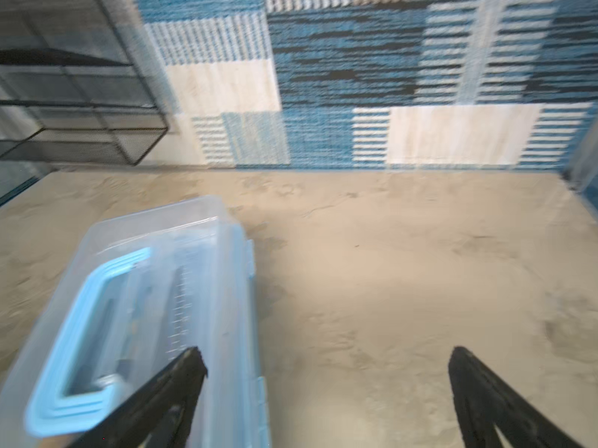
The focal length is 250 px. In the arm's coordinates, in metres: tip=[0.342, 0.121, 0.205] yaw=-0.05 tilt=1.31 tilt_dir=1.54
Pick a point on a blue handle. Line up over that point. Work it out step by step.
Blue handle: at (59, 413)
Spot straight below the gripper: below the image
Offset right in the image ≈ -0.176 m
Offset up in the image ≈ 0.008 m
Image right, in the arm's axes = (cos(yaw), sin(yaw)) = (cos(-0.05), sin(-0.05)) = (0.999, -0.050)
Image up, in the arm's axes = (-sin(yaw), cos(yaw)) = (0.050, 0.999)
Move = offset right × image right + offset up × image up = -0.176 × (0.999, -0.050) + 0.008 × (0.050, 0.999) = (-0.175, 0.017) m
New position = tip + move = (0.342, 0.121) + (-0.175, 0.017) = (0.167, 0.138) m
Length of the move = √((-0.175)² + 0.017²) = 0.176 m
Lined up already (within 0.02 m)? 0.176 ≥ 0.02, so no
